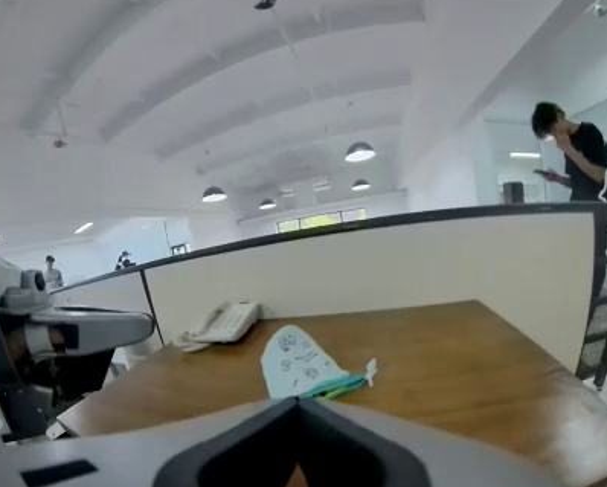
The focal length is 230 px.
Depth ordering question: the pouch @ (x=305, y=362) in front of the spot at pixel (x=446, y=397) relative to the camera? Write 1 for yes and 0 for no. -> 0
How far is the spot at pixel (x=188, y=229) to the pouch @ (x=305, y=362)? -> About 5418 mm.
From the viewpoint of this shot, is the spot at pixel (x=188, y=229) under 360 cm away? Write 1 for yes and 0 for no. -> 0
